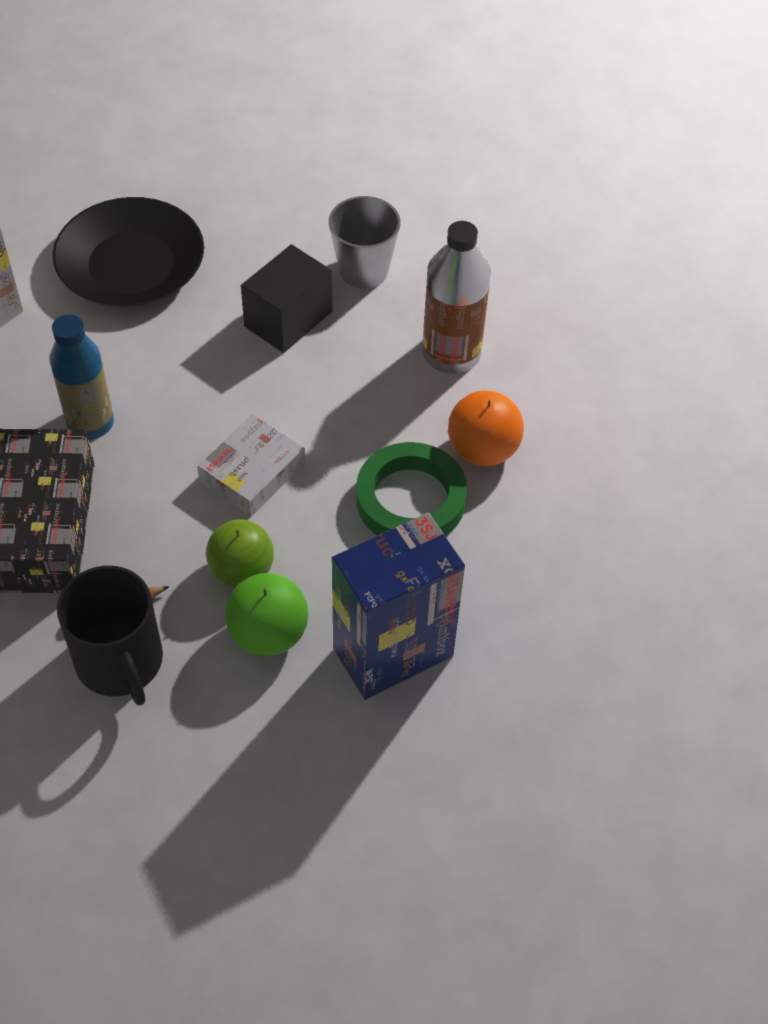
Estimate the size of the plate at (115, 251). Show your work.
Actual size ≈ 16.8 cm
Edge pixels: (53, 251), (203, 251)
Size in pixels = 203 − 53 = 150 px
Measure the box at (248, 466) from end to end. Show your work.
Actual size ≈ 9.1 cm
Edge pixels: (220, 495), (282, 433)
Size in pixels = √((282 − 220)² + (495 − 433)²) = 88 px
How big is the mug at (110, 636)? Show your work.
Actual size ≈ 12.3 cm
Edge pixels: (95, 567), (123, 695)
Size in pixels = √((123 − 95)² + (695 − 567)²) = 131 px
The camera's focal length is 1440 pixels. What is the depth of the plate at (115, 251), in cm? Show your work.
Distance = focal length × actual size ÷ size in pixels = 1440 × 16.8 ÷ 150 = 161.3 cm
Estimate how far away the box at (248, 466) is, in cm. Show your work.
Distance = focal length × actual size ÷ size in pixels = 1440 × 9.1 ÷ 88 = 148.9 cm
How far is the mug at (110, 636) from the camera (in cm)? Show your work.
Distance = focal length × actual size ÷ size in pixels = 1440 × 12.3 ÷ 131 = 135.2 cm
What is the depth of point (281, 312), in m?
1.51
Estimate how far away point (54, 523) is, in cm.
136.7
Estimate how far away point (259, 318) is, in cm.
155.4
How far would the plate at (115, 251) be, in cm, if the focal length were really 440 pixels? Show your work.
Distance = focal length × actual size ÷ size in pixels = 440 × 16.8 ÷ 150 = 49.3 cm
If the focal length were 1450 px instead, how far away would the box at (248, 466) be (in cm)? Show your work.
Distance = focal length × actual size ÷ size in pixels = 1450 × 9.1 ÷ 88 = 149.9 cm
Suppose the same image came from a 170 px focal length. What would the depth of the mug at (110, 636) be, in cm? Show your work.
Distance = focal length × actual size ÷ size in pixels = 170 × 12.3 ÷ 131 = 16.0 cm
